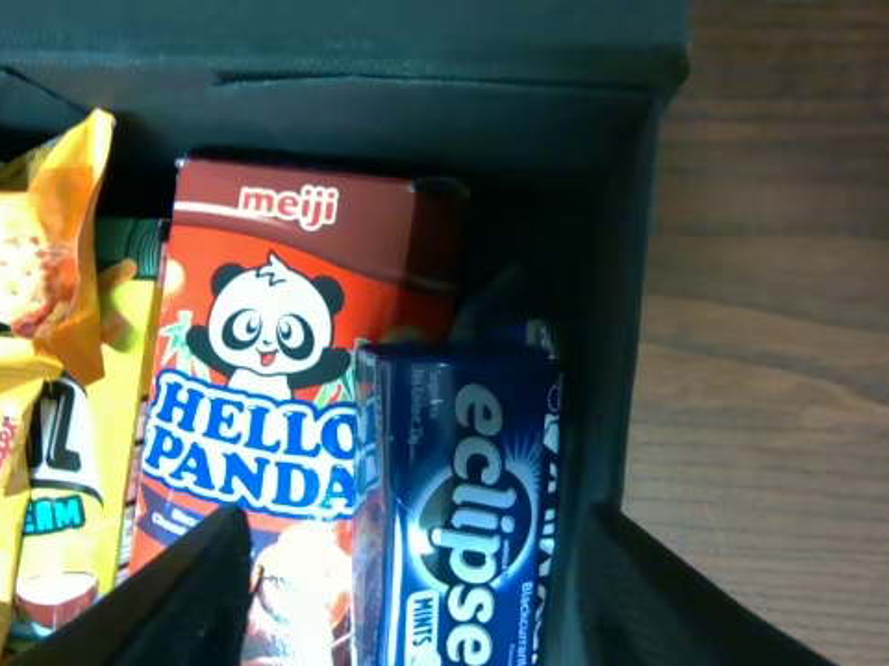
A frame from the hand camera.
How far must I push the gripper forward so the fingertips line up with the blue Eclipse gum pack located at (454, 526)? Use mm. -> Roughly 18 mm ahead of the tips.
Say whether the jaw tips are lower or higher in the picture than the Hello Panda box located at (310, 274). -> In the picture, the jaw tips appear lower than the Hello Panda box located at (310, 274).
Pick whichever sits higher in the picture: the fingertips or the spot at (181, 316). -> The spot at (181, 316) is higher in the picture.
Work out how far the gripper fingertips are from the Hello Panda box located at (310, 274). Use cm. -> 7 cm.
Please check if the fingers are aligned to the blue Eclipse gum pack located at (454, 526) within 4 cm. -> Yes
